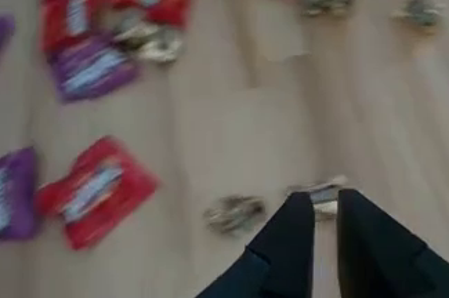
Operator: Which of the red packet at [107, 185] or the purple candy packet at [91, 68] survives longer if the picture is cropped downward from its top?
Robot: The red packet
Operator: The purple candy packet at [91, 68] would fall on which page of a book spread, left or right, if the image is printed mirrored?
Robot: Right
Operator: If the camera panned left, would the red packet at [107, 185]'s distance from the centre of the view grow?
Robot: No
